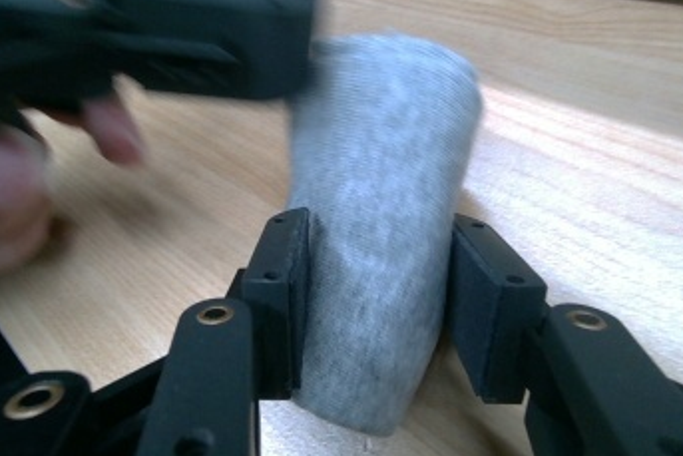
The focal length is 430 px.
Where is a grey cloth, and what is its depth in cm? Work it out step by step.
Location: (387, 108)
Opposite edges: (327, 419), (399, 34)
Size in pixels = √((399 - 327)² + (419 - 34)²) = 392 px
Physical size ≈ 7.4 cm
Distance from the camera = focal length · physical size / size in pixels = 430 · 7.4 / 392 = 8.1 cm
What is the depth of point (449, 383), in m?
0.102
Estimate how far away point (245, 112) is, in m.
0.169
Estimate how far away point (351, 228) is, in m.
0.082
